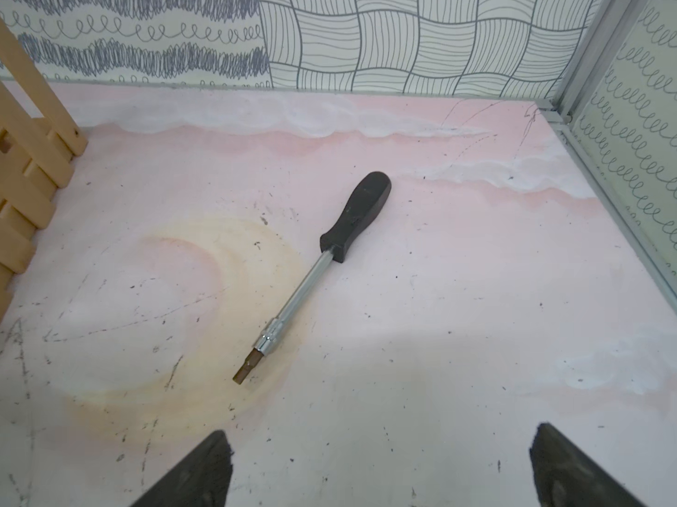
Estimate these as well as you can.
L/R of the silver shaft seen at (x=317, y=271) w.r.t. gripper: left
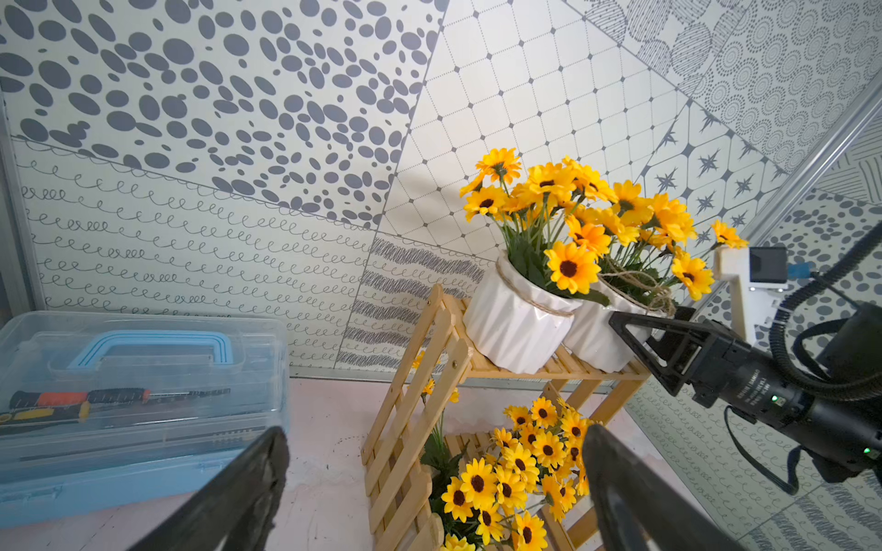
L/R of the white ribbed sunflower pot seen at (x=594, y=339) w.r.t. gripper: right
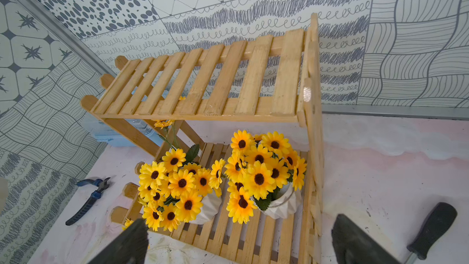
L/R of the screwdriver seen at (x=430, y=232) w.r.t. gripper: right
